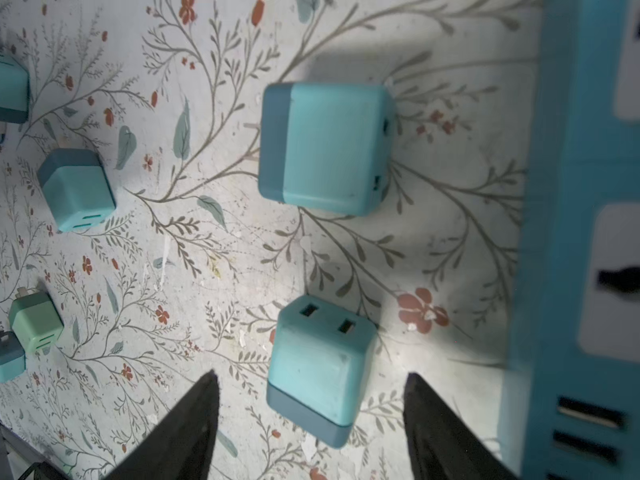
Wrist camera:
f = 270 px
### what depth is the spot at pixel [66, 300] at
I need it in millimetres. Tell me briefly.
The camera is separated from the spot at pixel [66, 300] by 267 millimetres.

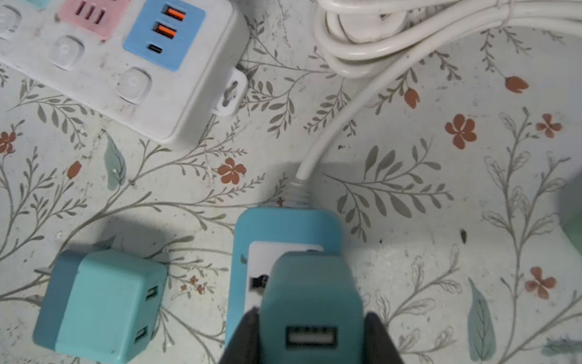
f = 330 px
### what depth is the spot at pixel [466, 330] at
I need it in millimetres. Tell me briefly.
The camera is separated from the spot at pixel [466, 330] by 168 millimetres.

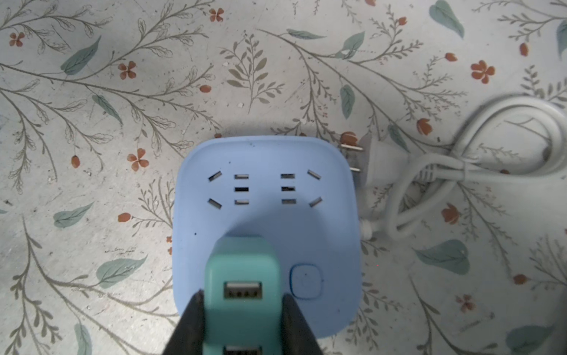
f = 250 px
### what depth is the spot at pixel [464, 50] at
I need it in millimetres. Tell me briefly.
The camera is separated from the spot at pixel [464, 50] by 201 millimetres.

